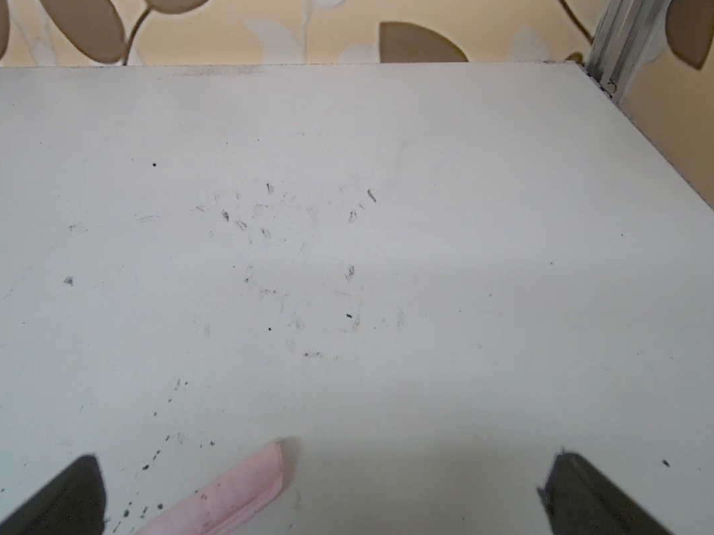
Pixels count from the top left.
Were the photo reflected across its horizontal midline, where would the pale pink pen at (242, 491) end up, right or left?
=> left
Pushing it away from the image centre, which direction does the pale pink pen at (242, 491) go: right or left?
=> left
